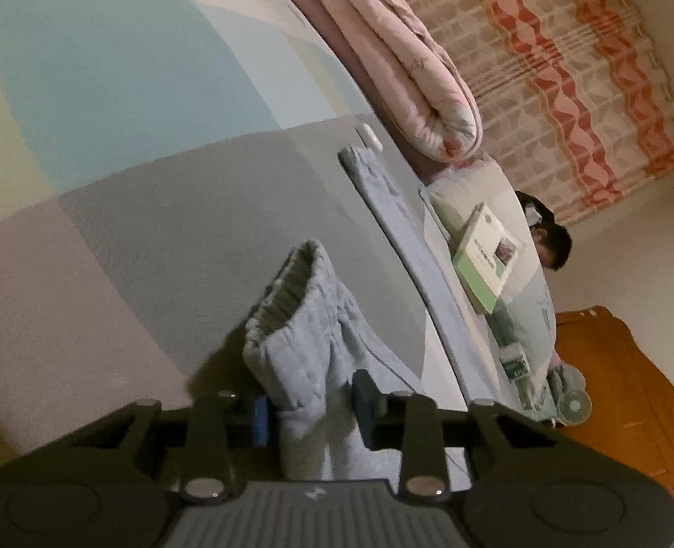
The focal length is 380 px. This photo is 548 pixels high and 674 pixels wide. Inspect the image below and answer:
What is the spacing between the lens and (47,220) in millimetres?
92

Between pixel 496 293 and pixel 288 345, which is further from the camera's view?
pixel 496 293

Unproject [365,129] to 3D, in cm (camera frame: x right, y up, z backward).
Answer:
(4.7, 22.6, -55.7)

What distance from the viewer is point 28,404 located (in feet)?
0.22

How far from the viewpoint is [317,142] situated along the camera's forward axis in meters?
0.36

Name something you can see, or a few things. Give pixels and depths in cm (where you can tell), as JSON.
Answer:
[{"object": "small fan", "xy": [573, 404], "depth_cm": 83.8}, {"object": "green-and-white book", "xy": [485, 255], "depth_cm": 85.4}, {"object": "wooden headboard", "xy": [647, 403]}, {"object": "rolled pink quilt", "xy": [409, 75], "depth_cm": 89.3}]

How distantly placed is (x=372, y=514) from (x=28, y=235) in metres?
0.12

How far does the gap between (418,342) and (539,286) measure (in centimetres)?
81.4

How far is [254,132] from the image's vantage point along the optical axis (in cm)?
24.8

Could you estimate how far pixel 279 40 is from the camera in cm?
44.9

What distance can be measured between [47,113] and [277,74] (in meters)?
0.30

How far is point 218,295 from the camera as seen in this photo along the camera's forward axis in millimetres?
148

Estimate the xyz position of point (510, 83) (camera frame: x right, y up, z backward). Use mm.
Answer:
(1166, 1266, -2073)

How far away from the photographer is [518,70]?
201.7 centimetres

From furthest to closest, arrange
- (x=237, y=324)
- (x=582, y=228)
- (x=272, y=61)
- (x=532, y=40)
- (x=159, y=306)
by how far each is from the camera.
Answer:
1. (x=582, y=228)
2. (x=532, y=40)
3. (x=272, y=61)
4. (x=237, y=324)
5. (x=159, y=306)

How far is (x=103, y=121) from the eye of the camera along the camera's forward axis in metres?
0.13

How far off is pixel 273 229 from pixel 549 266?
5.179 feet

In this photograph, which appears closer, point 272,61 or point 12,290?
point 12,290
